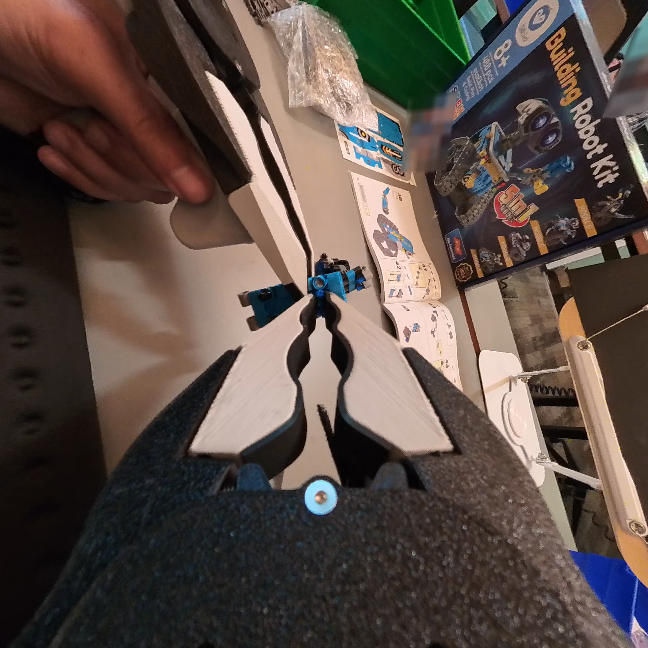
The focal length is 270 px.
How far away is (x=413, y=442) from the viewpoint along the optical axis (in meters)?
0.065

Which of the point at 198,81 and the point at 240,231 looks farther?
the point at 240,231

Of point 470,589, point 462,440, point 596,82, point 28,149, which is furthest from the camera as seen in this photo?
point 596,82

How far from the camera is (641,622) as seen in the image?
1.170 ft

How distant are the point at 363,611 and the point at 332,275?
0.131m

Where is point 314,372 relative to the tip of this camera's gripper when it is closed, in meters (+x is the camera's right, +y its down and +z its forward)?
(-0.008, 0.062, 0.106)

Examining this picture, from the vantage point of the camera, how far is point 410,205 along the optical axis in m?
0.431

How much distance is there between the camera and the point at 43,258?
15.1cm

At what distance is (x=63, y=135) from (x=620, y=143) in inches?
18.93

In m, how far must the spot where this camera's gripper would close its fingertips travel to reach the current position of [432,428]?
0.098

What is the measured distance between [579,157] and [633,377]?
0.861ft

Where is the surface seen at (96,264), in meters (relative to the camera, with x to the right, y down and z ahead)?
(-0.150, -0.039, 0.180)

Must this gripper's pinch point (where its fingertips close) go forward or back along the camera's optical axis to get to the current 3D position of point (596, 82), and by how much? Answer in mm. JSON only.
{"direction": "forward", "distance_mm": 149}

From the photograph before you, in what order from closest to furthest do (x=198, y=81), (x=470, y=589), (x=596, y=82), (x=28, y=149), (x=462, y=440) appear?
1. (x=470, y=589)
2. (x=462, y=440)
3. (x=198, y=81)
4. (x=28, y=149)
5. (x=596, y=82)

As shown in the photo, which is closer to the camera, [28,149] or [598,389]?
[28,149]

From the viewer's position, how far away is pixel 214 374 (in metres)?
0.084

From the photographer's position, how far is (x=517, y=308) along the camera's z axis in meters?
2.516

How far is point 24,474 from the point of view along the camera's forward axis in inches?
4.97

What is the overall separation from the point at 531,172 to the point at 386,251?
21.9 cm

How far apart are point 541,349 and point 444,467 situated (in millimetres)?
3285

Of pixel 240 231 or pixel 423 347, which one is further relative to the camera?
pixel 423 347

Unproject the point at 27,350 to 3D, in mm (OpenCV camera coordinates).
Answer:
(-149, 13, 137)

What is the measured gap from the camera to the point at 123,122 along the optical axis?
4.37 inches

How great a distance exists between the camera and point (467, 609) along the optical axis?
0.039 m

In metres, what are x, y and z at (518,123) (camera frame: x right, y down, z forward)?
(0.262, -0.271, 0.366)

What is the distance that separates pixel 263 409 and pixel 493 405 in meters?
0.477

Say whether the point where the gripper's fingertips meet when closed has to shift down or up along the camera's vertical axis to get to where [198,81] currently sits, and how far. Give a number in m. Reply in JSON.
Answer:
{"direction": "up", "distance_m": 0.069}
